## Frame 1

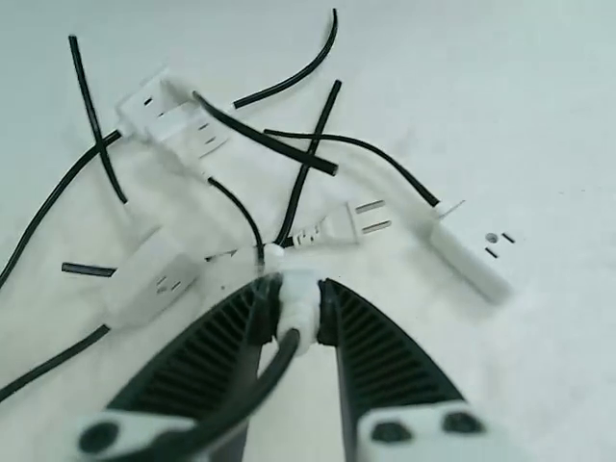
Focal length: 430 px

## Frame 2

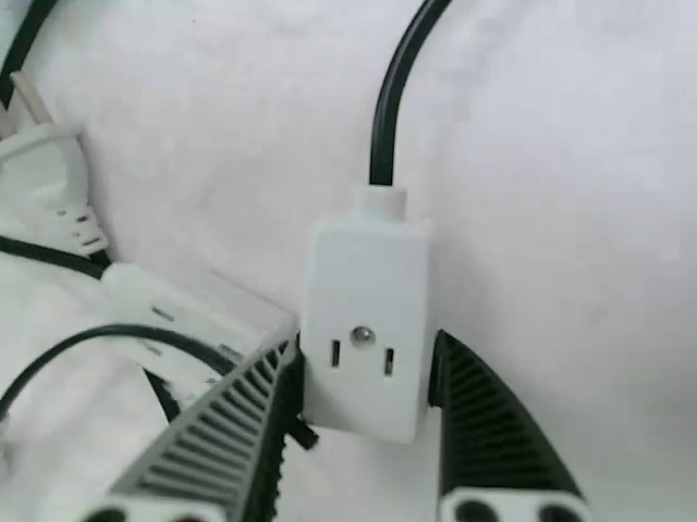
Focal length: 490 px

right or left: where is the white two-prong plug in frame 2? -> left
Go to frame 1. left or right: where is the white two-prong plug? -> right
